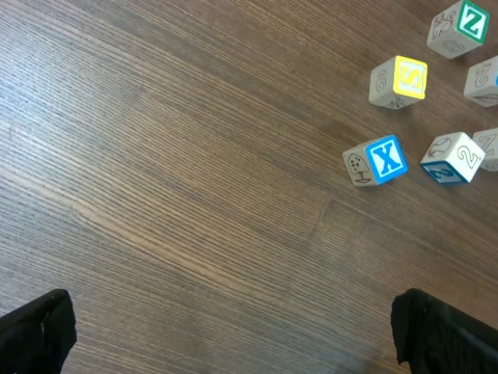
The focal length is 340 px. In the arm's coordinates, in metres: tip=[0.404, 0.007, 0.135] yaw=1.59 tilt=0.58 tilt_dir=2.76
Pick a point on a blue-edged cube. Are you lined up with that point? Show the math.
Blue-edged cube: pixel (376, 162)
Where the gripper would land: (184, 249)
Offset right in the picture ≈ 0.135 m
Offset up in the picture ≈ 0.064 m
Picture right, in the arm's axes = (cos(yaw), sin(yaw)) = (cos(1.59), sin(1.59)) = (-0.019, 1.000)
Picture up, in the arm's axes = (-sin(yaw), cos(yaw)) = (-1.000, -0.019)
Move = offset right × picture right + offset up × picture up = 0.135 × (-0.019, 1.000) + 0.064 × (-1.000, -0.019) = (-0.067, 0.134) m
New position = tip + move = (0.404, 0.007) + (-0.067, 0.134) = (0.337, 0.141) m
Distance to move = √((-0.067)² + 0.134²) = 0.150 m
Lined up (within 0.02 m)? 0.150 ≥ 0.02, so no
